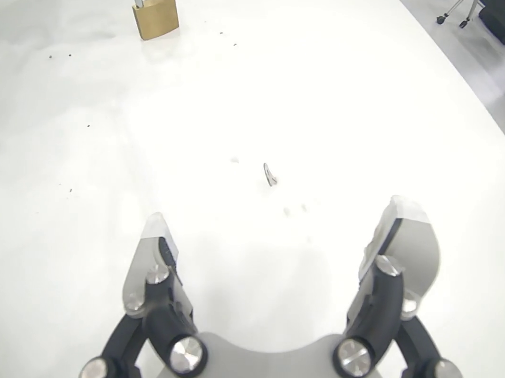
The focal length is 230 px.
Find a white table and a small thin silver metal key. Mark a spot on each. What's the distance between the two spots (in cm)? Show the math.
White table: pixel (337, 81), depth ≈ 27.1 cm
Small thin silver metal key: pixel (270, 175), depth ≈ 20.5 cm
Gap in the image plane ≈ 14.7 cm
Depth gap = 27.1 − 20.5 = 6.6 cm
Straight-line distance = √(gap in the image plane² + depth gap²) = √(14.7² + 6.6²) = 16.1 cm
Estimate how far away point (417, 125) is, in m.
0.273
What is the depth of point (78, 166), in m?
0.179
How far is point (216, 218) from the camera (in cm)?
18.3
